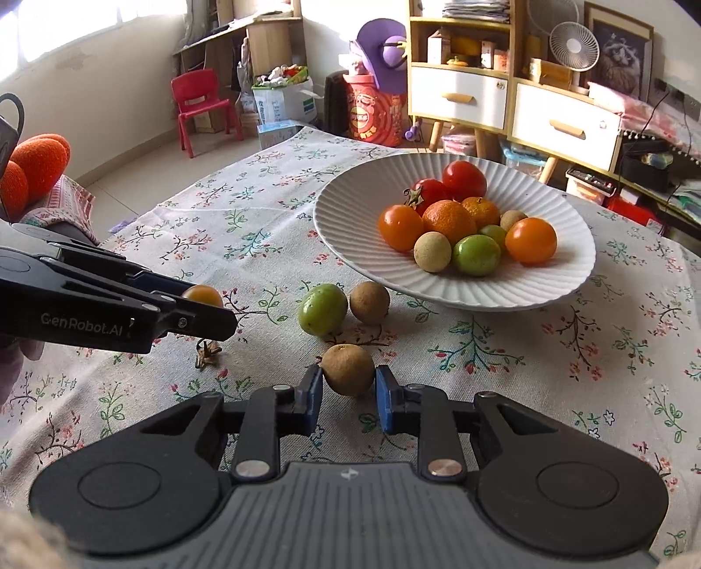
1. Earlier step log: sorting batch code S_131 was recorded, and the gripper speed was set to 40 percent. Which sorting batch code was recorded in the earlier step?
Batch code S_131
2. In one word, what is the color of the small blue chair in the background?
Red
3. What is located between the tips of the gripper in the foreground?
A round brown fruit
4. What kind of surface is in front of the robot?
It is a table covered with a pale cloth that has a floral pattern.
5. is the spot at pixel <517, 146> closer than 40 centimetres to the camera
no
